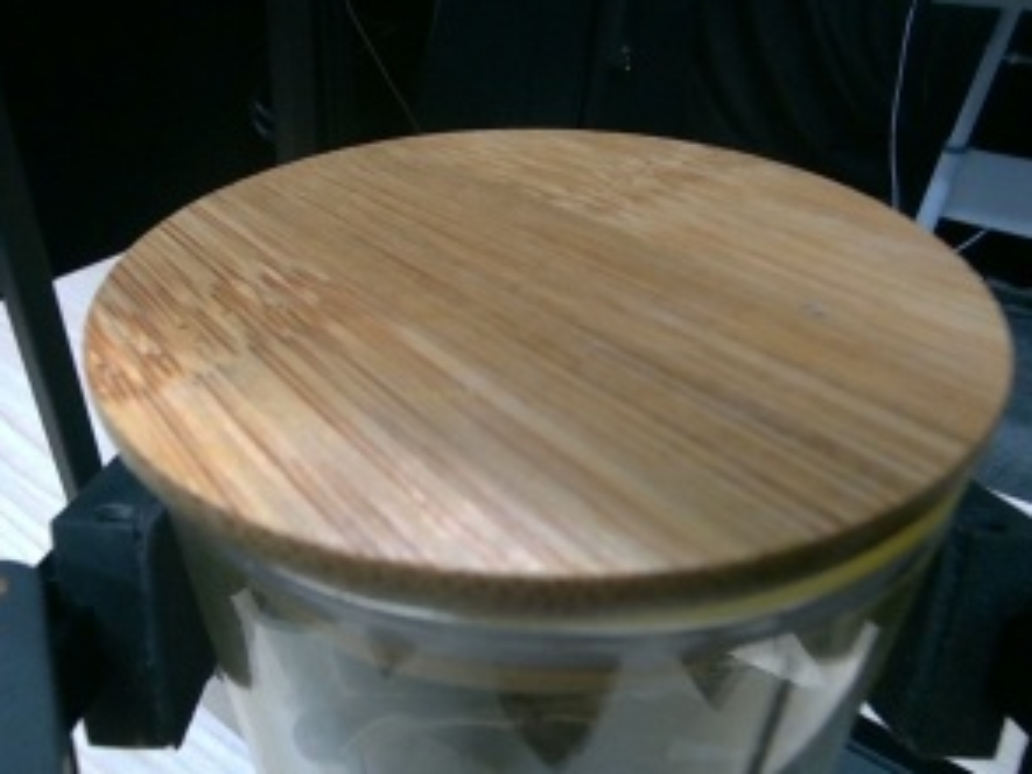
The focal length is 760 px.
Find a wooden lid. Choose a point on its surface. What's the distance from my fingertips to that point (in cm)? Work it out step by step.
Where the fingertips would meet: pixel (503, 425), depth ≈ 11.2 cm
Wooden lid: pixel (522, 372), depth ≈ 6.2 cm
Forward = object depth - fingertip depth = 6.2 - 11.2 = -5.0 cm
Right of the fingertips ≈ -0.2 cm
Down from the fingertips ≈ -0.7 cm
Straight-line distance = sqrt(forward^2 + right^2 + down^2) = sqrt((-5.0)^2 + (-0.2)^2 + (-0.7)^2) = 5.1 cm
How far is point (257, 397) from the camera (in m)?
0.06
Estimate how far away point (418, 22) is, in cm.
155.0
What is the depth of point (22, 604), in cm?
6.5
